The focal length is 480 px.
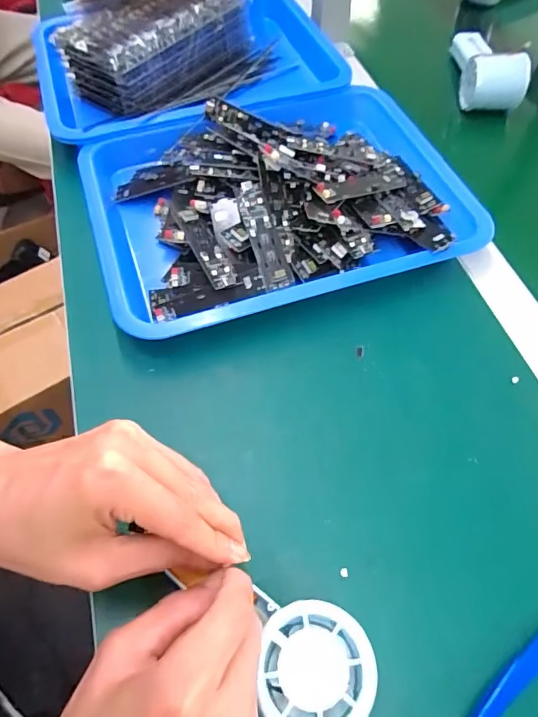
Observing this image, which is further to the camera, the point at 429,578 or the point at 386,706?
the point at 429,578

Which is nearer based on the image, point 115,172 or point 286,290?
point 286,290

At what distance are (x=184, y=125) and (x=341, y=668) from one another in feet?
1.573

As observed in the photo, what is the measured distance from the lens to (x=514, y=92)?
1.782 feet

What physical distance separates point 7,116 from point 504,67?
92.2 centimetres

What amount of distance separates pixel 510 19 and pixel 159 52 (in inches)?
24.05

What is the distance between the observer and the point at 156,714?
0.553 ft

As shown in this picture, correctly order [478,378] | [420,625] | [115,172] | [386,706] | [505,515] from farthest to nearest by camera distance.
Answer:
[115,172] > [478,378] > [505,515] > [420,625] > [386,706]

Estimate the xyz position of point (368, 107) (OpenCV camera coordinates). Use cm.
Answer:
(10.8, -27.2, 52.0)

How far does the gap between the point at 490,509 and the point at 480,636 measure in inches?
3.22

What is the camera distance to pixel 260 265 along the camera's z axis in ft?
1.256

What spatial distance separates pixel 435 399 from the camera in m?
0.380

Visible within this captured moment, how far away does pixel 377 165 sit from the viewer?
1.510ft

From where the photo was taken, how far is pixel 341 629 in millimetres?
234

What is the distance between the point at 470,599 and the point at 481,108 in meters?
0.527

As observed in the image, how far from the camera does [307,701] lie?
21.8 centimetres

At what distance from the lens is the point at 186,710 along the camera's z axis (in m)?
0.168

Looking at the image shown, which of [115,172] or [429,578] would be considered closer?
[429,578]

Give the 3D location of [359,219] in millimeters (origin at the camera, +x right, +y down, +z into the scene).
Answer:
(80, -122, 420)

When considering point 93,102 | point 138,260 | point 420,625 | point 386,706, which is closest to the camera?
point 386,706

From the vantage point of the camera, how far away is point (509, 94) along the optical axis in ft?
1.787

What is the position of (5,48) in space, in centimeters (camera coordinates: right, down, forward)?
(-58.6, -69.0, 106.9)

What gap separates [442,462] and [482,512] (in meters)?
0.043
